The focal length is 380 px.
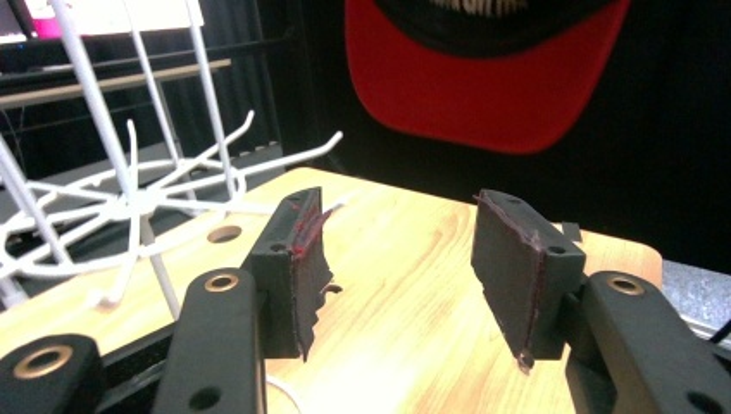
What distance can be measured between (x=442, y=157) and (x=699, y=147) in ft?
2.439

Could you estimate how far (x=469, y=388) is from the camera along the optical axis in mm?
303

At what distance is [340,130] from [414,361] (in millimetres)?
1416

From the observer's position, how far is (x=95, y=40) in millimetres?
1445

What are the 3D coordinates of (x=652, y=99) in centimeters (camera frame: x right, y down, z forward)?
(75.9, -28.7, 98.2)

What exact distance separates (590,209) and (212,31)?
2.132 meters

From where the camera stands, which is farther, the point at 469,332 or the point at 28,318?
the point at 28,318

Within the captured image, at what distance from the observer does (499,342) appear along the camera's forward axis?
34.1 cm

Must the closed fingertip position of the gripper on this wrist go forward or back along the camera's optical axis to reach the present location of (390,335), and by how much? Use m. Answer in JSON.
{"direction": "forward", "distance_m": 0.244}

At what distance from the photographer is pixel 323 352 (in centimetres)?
34.5

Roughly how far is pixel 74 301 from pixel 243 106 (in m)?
2.264

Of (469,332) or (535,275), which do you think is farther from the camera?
(469,332)

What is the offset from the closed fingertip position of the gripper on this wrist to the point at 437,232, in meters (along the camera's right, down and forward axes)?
(0.088, 0.026, 0.401)

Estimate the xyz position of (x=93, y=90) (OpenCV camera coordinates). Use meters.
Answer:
(-0.109, -0.047, 0.149)

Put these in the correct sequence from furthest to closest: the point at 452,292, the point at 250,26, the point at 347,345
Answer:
1. the point at 250,26
2. the point at 452,292
3. the point at 347,345

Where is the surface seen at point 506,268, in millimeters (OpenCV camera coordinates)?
(34, 14, 89)

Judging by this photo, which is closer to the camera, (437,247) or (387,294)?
(387,294)

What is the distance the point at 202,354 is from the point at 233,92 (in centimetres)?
261.5

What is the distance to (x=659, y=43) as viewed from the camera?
925 mm

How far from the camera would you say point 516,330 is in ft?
0.279

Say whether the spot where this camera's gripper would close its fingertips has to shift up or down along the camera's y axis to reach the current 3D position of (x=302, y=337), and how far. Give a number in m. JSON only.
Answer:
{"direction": "down", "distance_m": 0.021}

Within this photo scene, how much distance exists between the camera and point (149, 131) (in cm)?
191.3

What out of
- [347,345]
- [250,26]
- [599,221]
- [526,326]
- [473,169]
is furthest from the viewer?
[250,26]

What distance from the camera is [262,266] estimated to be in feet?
0.246

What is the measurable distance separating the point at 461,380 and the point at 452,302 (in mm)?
94

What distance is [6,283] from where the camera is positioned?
4.464 feet

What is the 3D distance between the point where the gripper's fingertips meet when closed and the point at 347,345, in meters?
0.267
